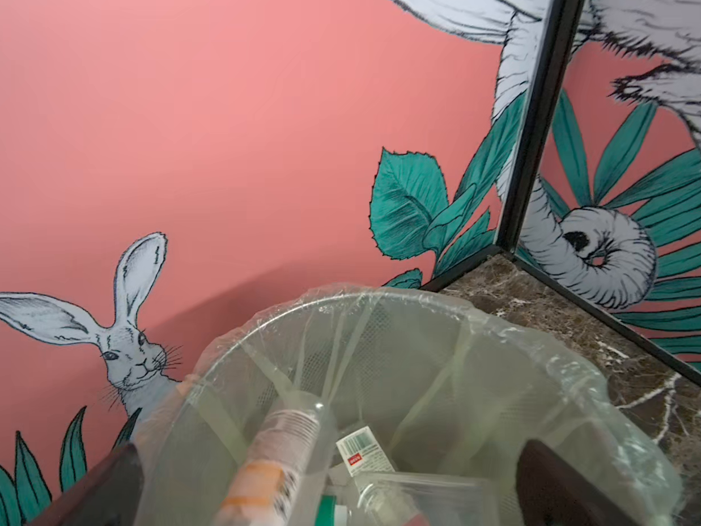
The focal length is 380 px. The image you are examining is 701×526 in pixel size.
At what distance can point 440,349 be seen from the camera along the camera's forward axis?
30.4 centimetres

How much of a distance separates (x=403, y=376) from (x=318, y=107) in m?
0.278

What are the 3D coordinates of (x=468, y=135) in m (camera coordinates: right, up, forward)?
(0.178, 0.185, 0.590)

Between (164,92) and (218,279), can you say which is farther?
(218,279)

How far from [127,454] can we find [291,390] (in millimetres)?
231

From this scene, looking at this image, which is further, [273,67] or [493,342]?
[273,67]

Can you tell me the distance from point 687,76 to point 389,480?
550 mm

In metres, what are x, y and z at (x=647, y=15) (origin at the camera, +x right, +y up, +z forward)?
(0.364, 0.286, 0.479)

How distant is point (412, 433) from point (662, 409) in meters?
0.370

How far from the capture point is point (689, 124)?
493 millimetres

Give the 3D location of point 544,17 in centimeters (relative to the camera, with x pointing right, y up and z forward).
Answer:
(27.6, 32.9, 54.9)

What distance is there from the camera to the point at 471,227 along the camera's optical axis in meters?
0.725

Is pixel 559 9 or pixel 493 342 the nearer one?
pixel 493 342

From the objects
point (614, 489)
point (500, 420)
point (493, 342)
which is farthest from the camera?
point (500, 420)

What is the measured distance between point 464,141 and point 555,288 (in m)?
0.290

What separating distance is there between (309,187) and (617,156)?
0.456 metres

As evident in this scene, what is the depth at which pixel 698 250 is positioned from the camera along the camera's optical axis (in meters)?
0.545

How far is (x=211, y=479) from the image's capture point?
10.43 inches

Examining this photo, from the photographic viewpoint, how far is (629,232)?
61.0 cm

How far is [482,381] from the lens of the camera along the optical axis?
291 mm

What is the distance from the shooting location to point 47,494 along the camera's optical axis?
457mm

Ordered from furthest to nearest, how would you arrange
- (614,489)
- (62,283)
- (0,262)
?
(62,283), (0,262), (614,489)

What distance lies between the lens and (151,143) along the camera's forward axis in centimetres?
33.7
